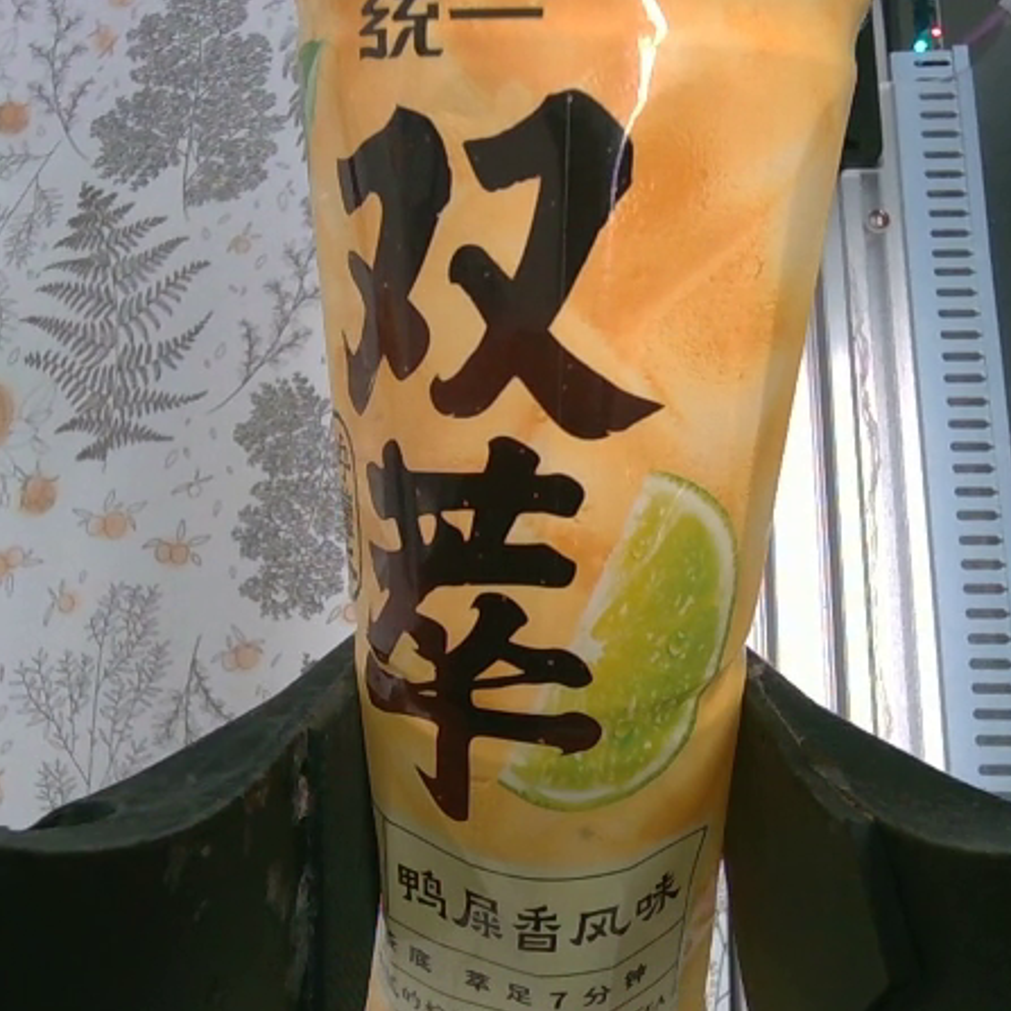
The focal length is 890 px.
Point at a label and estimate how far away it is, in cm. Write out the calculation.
Position in the image: (534, 971)
Edge pixels: (381, 941), (681, 951)
Size in pixels = sqrt((681 - 381)^2 + (951 - 941)^2) = 300 px
Real size: about 4.1 cm
Depth = focal length * real size / size in pixels = 890 * 4.1 / 300 = 12.2 cm
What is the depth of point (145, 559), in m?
0.420
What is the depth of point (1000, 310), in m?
0.421
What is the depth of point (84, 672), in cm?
41.0
